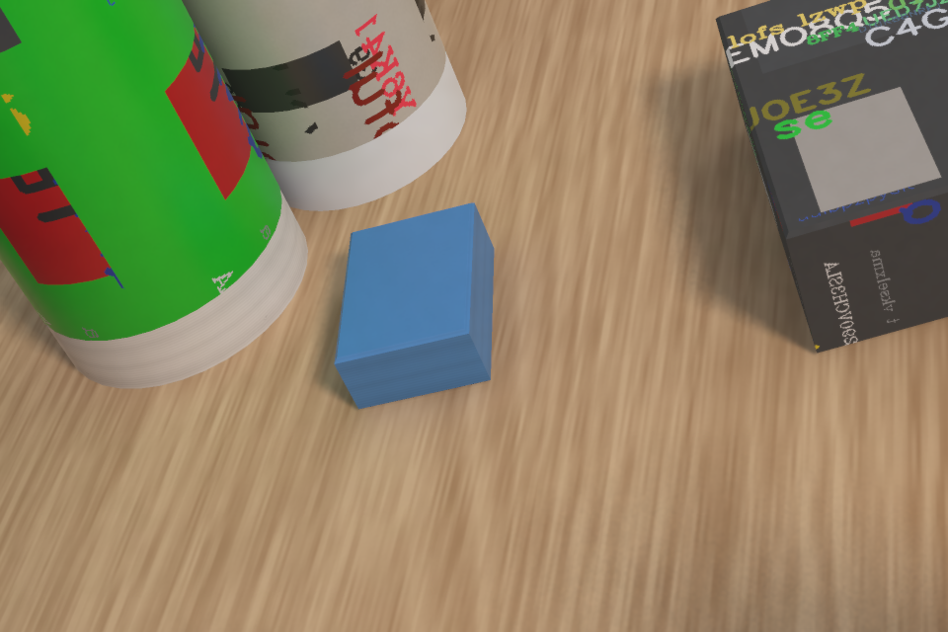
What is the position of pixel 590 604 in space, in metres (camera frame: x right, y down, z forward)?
(0.019, 0.048, 0.272)

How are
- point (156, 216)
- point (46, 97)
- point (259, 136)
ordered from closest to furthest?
1. point (46, 97)
2. point (156, 216)
3. point (259, 136)

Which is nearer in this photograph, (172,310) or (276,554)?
(276,554)

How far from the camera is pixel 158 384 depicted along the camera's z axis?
352 mm

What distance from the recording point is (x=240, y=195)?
34.1 cm

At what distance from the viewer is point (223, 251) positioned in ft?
1.113

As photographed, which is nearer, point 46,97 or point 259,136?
point 46,97

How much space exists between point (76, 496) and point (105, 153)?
0.234 feet

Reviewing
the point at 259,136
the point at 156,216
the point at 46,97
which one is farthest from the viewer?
the point at 259,136

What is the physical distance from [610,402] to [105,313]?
108 millimetres

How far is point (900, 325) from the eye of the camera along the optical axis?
0.292 meters

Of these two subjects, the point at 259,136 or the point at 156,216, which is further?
the point at 259,136

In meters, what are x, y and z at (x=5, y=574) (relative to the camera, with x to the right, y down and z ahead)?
(-0.092, 0.051, 0.325)

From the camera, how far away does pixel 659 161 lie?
351 millimetres

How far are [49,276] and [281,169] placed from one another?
0.209 feet

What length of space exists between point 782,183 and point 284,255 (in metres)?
0.118

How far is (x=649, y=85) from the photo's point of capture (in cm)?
37.2

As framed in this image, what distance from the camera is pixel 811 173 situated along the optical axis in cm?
28.6

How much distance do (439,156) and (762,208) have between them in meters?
0.083

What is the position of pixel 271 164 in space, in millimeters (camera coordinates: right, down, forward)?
(-46, -35, 375)

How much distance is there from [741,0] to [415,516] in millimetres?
157

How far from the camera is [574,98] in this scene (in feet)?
1.241

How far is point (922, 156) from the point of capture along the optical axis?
280 mm
